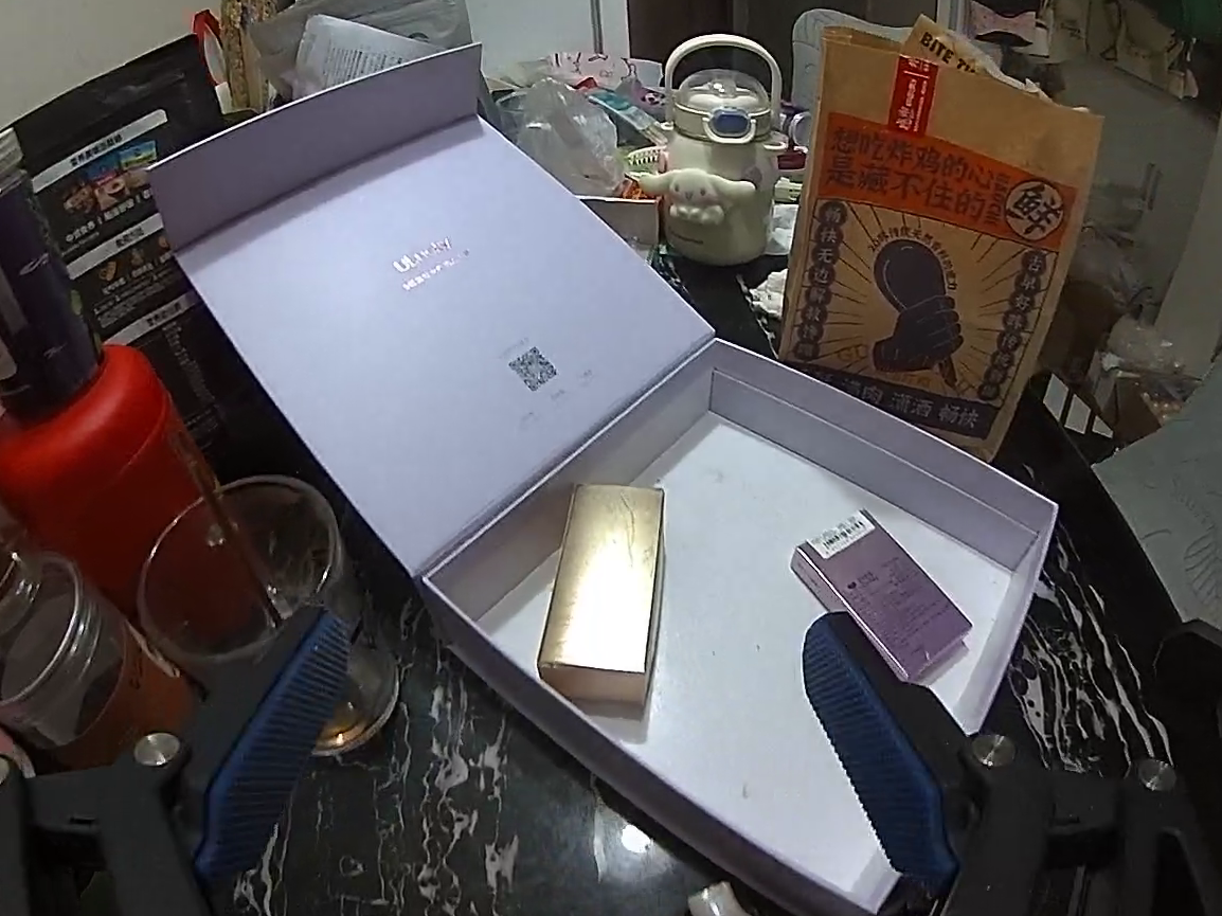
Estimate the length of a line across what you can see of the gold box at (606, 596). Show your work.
Physical size ≈ 4.5 cm
Edges: (553, 590), (658, 603)
Apparent size = sqrt((658 - 553)^2 + (603 - 590)^2) = 106 px
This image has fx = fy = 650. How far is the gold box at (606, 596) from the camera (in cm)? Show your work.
Distance = focal length * physical size / apparent size = 650 * 4.5 / 106 = 27.6 cm
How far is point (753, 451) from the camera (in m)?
0.38
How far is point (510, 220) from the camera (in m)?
0.36
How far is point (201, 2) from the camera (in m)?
0.62
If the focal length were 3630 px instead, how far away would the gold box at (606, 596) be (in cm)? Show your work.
Distance = focal length * physical size / apparent size = 3630 * 4.5 / 106 = 154.1 cm
